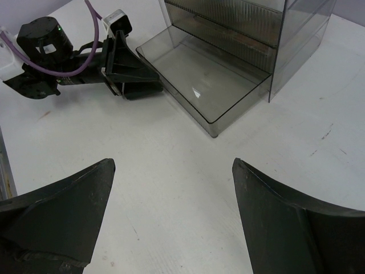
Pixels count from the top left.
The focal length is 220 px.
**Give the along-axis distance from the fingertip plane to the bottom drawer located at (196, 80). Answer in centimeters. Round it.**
29 cm

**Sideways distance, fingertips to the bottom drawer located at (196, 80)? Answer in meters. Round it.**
right 0.03 m

